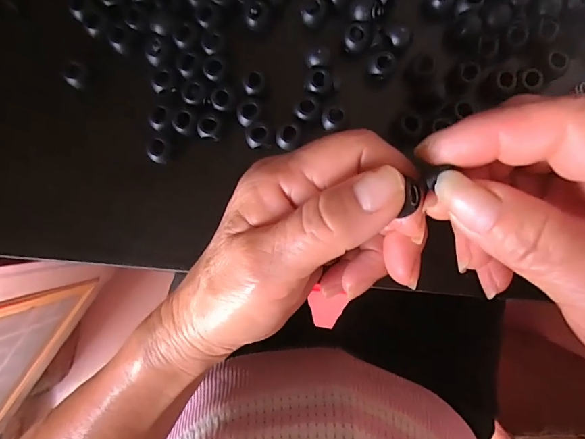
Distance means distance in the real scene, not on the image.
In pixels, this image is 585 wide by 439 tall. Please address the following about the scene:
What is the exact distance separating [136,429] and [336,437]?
0.137 meters

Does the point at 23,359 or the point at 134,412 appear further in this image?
the point at 23,359

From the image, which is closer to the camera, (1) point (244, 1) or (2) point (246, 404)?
(1) point (244, 1)

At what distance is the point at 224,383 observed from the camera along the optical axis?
12.63 inches

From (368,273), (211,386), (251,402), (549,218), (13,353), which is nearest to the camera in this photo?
(549,218)

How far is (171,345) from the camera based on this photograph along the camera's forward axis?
0.553 feet

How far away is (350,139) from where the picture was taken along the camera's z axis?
14.1cm

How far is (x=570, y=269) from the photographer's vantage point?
0.110 metres

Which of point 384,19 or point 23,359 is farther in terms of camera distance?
point 23,359

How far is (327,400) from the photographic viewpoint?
0.926 feet

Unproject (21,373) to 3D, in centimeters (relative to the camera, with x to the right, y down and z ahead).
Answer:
(-54.2, 30.8, 76.6)

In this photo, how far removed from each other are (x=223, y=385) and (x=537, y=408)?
0.408m

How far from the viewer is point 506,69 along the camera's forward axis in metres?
0.203

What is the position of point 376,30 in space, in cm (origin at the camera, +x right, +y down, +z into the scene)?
(4.6, -10.3, 20.9)

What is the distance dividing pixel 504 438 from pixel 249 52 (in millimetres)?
524

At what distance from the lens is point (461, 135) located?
12.5 cm

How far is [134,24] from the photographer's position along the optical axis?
0.692 ft

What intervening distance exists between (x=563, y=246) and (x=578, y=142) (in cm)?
3.0

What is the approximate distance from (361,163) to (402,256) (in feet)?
0.144

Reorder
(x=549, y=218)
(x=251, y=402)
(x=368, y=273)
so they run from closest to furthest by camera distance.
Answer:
(x=549, y=218), (x=368, y=273), (x=251, y=402)

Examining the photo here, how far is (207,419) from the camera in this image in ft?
0.982

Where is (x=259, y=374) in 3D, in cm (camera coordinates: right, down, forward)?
(-2.7, 12.8, 31.7)

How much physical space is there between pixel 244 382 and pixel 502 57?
11.35 inches
